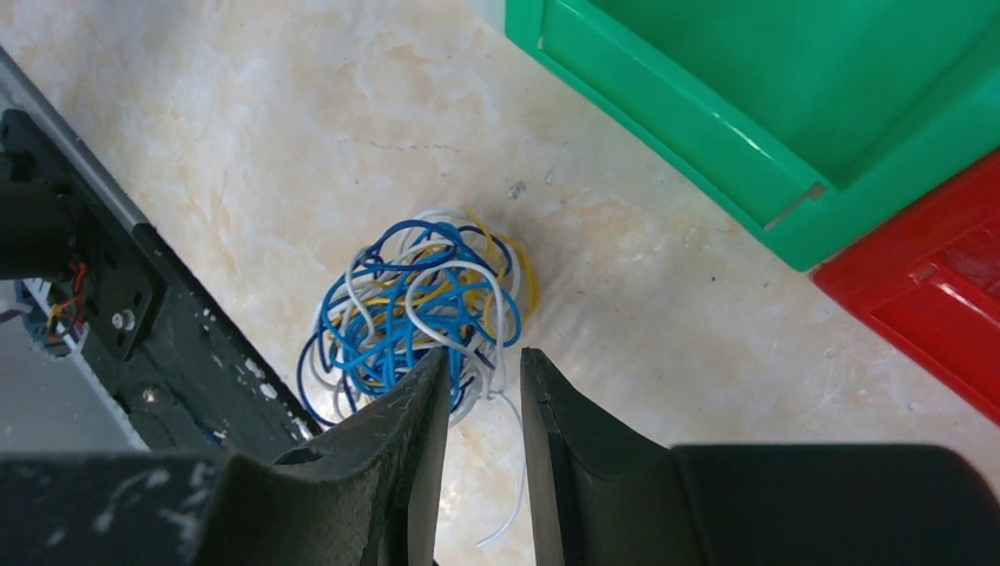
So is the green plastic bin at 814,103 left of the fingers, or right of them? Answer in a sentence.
To line up with the green plastic bin at 814,103, the gripper must shift right.
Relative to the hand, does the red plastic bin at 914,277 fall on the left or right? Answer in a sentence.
From the hand's current position, the red plastic bin at 914,277 is to the right.
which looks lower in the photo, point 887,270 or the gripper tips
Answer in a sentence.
In the photo, the gripper tips appear lower than point 887,270.
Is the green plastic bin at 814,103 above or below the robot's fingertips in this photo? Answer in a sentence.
In the photo, the green plastic bin at 814,103 is above the robot's fingertips.
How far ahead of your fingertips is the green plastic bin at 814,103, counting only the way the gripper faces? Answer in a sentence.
Along where the gripper points, the separation between its tips and the green plastic bin at 814,103 is 65 mm.
